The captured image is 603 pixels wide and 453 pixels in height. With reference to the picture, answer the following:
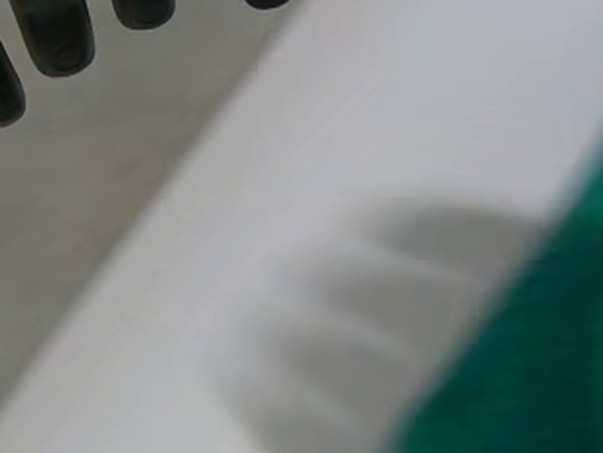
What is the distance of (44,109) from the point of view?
0.516 meters

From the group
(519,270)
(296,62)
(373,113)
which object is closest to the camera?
(519,270)

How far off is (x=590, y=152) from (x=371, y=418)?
0.093 m

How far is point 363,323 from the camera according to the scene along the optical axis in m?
0.239

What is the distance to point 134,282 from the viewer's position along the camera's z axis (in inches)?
18.20

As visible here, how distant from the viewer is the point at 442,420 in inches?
7.26

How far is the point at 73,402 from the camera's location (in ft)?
1.352

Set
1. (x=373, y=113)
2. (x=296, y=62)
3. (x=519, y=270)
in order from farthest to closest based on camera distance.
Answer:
1. (x=296, y=62)
2. (x=373, y=113)
3. (x=519, y=270)

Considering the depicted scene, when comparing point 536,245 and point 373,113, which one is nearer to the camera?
point 536,245

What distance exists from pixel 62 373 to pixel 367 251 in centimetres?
27.2

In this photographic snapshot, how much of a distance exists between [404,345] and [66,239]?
1.216ft

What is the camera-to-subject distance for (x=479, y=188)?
0.240m

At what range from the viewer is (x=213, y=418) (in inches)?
10.87

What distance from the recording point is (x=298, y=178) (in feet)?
1.185

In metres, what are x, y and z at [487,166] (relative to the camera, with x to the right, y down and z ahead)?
(0.058, -0.018, 0.244)

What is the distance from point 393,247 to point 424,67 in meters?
0.109

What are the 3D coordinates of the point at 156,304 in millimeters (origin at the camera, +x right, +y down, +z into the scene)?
(-77, 42, 409)

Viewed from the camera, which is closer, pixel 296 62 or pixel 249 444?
pixel 249 444

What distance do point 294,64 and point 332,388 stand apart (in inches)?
11.85

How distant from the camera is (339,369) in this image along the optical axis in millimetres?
232

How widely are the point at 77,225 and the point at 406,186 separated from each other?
0.321 metres

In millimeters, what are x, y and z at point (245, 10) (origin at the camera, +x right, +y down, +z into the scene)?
(-39, -150, 556)

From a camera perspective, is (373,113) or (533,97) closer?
(533,97)
